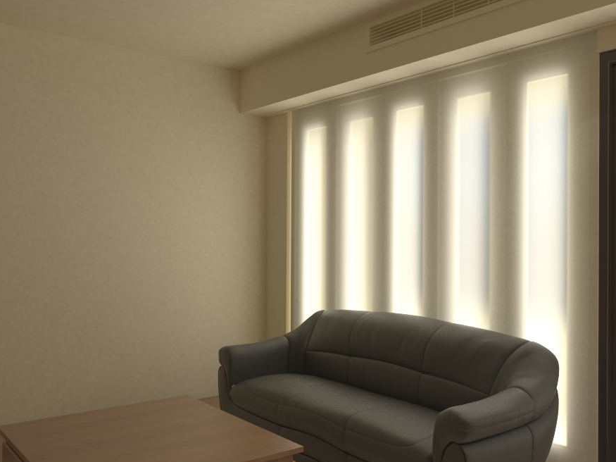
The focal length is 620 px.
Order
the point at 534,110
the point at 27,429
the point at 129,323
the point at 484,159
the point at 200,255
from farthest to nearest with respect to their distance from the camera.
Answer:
the point at 200,255, the point at 129,323, the point at 484,159, the point at 534,110, the point at 27,429

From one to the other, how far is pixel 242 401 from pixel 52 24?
10.1 ft

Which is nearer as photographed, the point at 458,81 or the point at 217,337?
the point at 458,81

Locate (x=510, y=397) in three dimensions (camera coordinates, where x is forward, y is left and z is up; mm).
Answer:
(3087, -1009, -831)

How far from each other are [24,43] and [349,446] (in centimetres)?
374

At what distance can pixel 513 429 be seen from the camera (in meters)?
3.08

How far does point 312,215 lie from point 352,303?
0.89 meters

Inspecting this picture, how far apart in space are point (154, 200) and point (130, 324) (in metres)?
1.06

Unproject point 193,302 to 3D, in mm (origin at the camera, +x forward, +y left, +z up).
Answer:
(5560, 1017, -634)

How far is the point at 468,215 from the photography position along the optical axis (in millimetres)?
4072

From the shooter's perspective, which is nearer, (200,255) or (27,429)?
(27,429)

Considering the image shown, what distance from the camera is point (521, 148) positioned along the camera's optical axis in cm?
376

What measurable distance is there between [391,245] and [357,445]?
1.70 m

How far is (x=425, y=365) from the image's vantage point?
3.78 meters

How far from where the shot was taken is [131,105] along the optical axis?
17.2 feet

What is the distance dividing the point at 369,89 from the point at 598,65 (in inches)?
71.4

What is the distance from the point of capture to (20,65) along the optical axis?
4.72 meters

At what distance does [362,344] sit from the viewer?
425 cm

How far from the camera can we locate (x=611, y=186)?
3.34 meters

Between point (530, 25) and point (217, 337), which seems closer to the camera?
point (530, 25)

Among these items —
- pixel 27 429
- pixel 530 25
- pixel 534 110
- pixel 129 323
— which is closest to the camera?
pixel 27 429

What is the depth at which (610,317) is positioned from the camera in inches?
131

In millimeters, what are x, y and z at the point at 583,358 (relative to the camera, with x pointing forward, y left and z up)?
(3426, -1529, -709)
